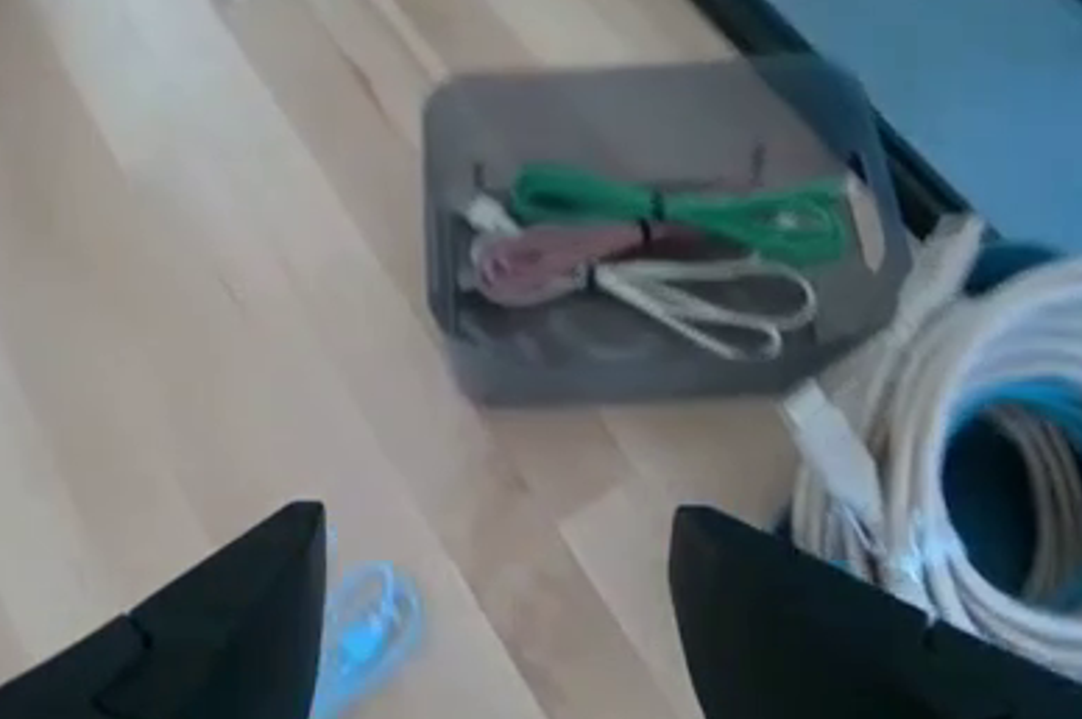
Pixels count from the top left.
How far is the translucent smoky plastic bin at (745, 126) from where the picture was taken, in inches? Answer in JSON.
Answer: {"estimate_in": 18.4}
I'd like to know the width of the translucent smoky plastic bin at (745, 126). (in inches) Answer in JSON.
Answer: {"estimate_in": 9.0}
